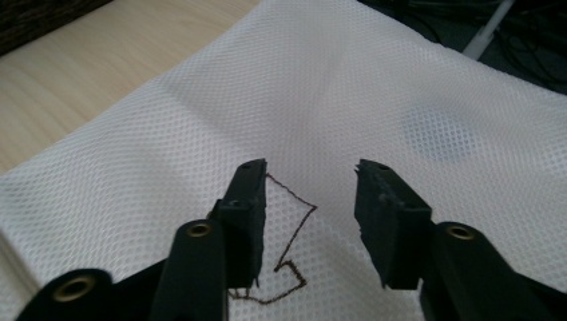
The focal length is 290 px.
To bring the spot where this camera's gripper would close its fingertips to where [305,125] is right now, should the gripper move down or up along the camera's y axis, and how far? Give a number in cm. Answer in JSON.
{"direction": "up", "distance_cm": 3.4}

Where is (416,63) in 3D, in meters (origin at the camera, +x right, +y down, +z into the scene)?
(0.110, -0.080, 0.236)

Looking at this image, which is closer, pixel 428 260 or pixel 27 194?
pixel 428 260

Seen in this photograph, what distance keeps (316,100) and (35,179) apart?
18.9cm

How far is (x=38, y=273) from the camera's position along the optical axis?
0.15 meters

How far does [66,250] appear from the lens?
0.15 m

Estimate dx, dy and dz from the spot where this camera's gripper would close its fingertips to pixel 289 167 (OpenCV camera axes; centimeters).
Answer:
(-0.5, -0.4, 7.0)

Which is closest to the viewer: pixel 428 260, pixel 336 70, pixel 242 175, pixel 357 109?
pixel 428 260

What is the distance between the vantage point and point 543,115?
206mm

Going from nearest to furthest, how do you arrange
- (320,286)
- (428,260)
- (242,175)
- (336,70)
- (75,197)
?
(428,260) → (242,175) → (320,286) → (75,197) → (336,70)

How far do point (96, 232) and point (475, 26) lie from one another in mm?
1686

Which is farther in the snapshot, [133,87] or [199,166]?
[133,87]

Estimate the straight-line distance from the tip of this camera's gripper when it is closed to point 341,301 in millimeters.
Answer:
69

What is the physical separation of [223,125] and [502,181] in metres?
0.18

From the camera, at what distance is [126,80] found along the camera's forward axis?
222 millimetres

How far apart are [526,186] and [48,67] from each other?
1.152 feet

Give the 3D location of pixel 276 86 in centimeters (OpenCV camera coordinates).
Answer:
(-0.5, -5.7, 22.0)

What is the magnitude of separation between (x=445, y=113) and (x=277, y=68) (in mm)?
129

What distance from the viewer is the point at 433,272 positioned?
6.7 centimetres

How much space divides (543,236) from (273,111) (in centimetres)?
17.7

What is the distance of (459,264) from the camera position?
0.06 meters

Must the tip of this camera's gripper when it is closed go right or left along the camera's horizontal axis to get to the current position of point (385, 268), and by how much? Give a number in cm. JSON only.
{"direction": "right", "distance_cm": 1.9}

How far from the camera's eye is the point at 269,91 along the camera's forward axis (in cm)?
21.8

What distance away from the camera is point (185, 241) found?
0.218 feet

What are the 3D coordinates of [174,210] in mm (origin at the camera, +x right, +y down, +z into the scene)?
(-62, 28, 166)

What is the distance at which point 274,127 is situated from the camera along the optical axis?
200 millimetres
